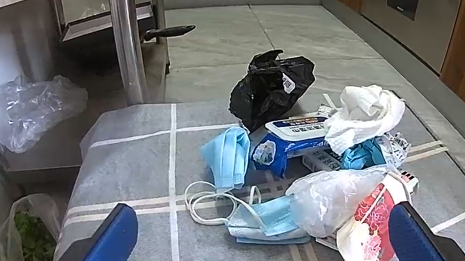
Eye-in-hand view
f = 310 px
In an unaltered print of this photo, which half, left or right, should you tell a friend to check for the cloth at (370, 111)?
right
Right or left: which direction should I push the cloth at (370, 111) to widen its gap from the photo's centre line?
right
